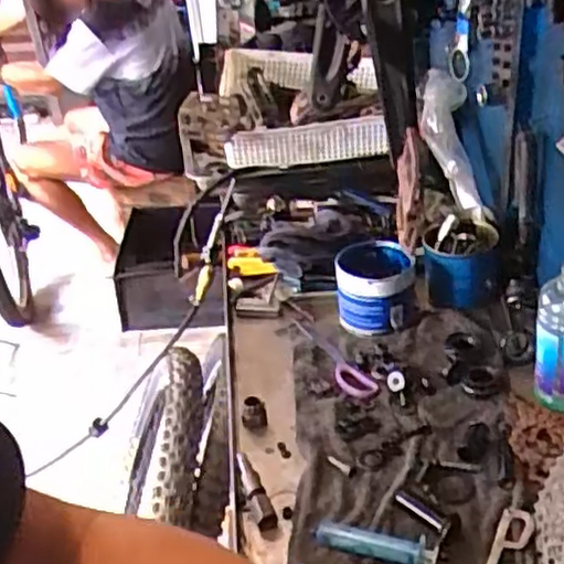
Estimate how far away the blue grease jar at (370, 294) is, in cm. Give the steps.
Endpoints: (373, 239), (373, 336)
Physical size ≈ 12.7 cm
Size in pixels = 336 - 239 = 97 px
Focal length ≈ 750 px
Distance = focal length * physical size / size in pixels = 750 * 12.7 / 97 = 98.2 cm
